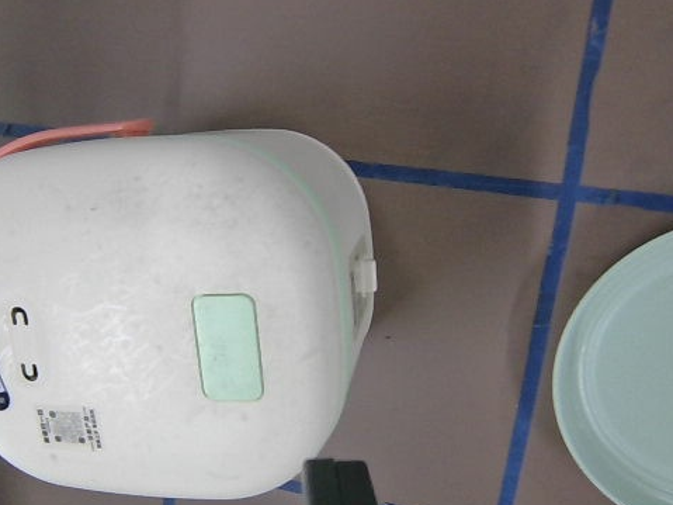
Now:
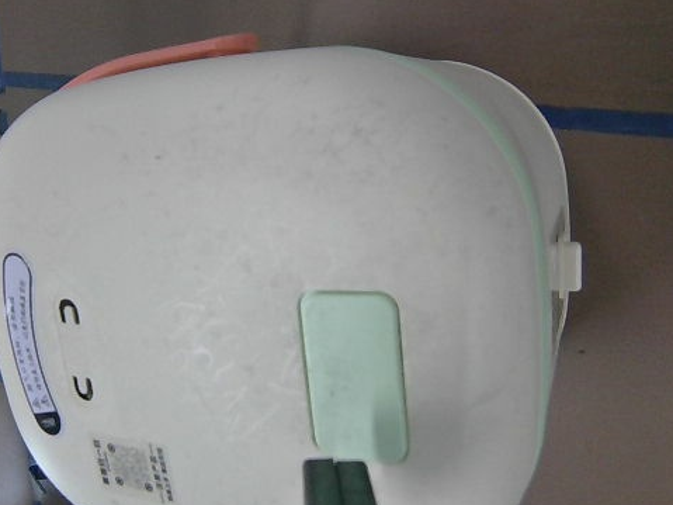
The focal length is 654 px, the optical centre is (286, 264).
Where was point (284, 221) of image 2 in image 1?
[182, 251]
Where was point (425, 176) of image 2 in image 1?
[268, 223]
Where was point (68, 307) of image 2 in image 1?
[19, 313]
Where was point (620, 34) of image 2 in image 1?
[402, 113]
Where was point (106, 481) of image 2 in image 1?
[46, 440]
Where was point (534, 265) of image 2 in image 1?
[333, 274]
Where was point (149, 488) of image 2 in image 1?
[82, 441]
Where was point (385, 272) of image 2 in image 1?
[246, 281]
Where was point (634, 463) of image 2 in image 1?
[425, 415]
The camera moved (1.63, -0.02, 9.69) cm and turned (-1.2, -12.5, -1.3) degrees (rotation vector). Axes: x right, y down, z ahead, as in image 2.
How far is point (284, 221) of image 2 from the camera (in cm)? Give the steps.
Same point in image 1: (182, 251)
Lens distortion: small
Corrected for the turn = (182, 251) rotated by (1.2, 12.5, 1.3) degrees = (326, 237)
Shift in x = 326 - 284 = 42 px
Pixels from centre = 326 - 286 = 40 px
Depth = (focal length × move right - pixels from centre × move ahead) / shift = (654 × 1.63 - 40 × 9.69) / 42 = (1066.02 - 387.6) / 42 = 678.42 / 42 = 16.2 cm
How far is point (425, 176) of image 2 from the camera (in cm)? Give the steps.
Same point in image 1: (268, 223)
Lens distortion: small
Corrected for the turn = (268, 223) rotated by (1.2, 12.5, 1.3) degrees = (413, 210)
Shift in y = 210 - 176 = 34 px
Pixels from centre = 210 - 264 = -54 px
Depth = (focal length × move down - pixels from centre × move ahead) / shift = (654 × (-0.02) - (-54) × 9.69) / 34 = (-13.08 - (-523.26)) / 34 = 510.18 / 34 = 15.0 cm
